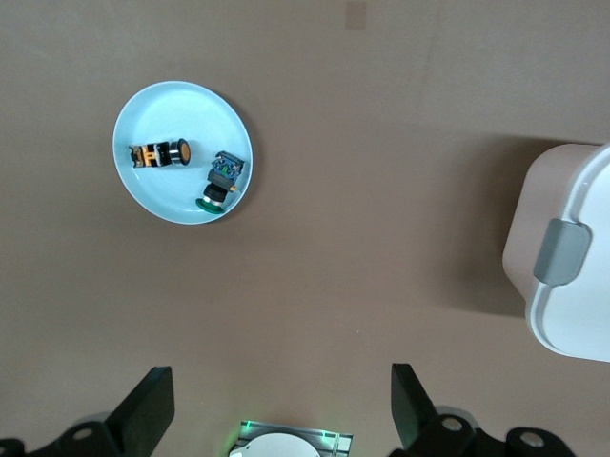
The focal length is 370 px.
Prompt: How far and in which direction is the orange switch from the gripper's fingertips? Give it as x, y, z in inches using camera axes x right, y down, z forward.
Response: (-6.9, -6.3, 11.7)

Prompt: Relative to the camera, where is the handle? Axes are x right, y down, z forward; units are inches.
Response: (10.3, 1.7, 14.2)

